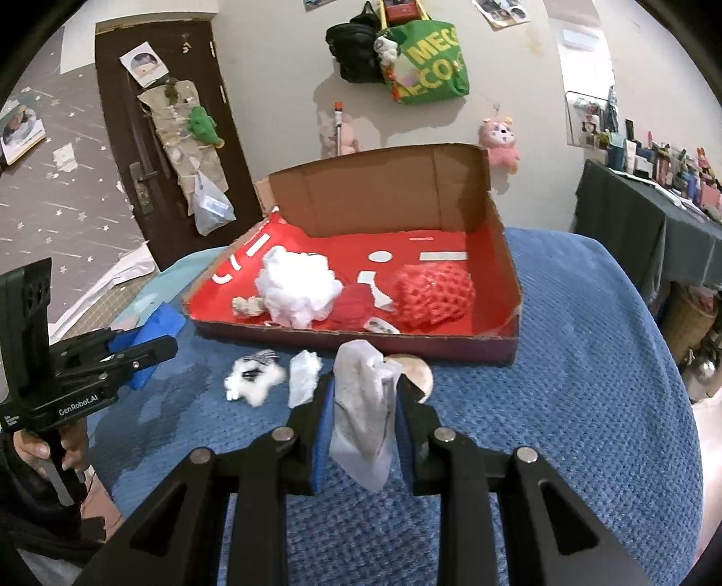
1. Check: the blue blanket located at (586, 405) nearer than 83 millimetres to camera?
no
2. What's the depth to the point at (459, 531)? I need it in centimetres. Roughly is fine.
4 centimetres
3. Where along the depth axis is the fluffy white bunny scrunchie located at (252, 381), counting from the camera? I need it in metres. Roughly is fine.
0.24 metres
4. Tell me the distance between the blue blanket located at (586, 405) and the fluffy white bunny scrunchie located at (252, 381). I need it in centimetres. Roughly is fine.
29 centimetres
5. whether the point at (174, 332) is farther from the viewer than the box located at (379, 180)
no
